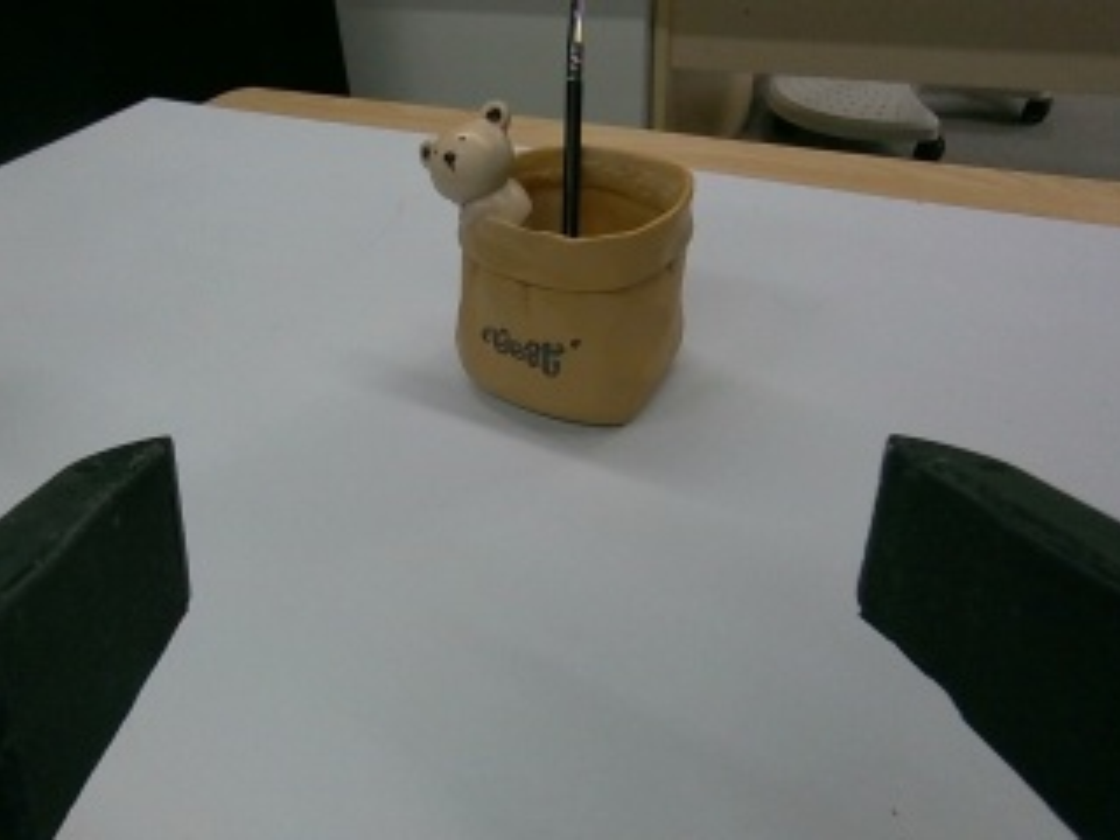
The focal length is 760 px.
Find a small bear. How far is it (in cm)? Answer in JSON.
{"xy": [467, 155], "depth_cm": 23.3}
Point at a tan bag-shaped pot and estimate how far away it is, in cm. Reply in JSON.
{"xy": [572, 299], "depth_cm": 24.0}
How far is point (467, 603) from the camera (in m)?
0.224
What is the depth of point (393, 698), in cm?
20.5
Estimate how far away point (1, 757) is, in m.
0.060
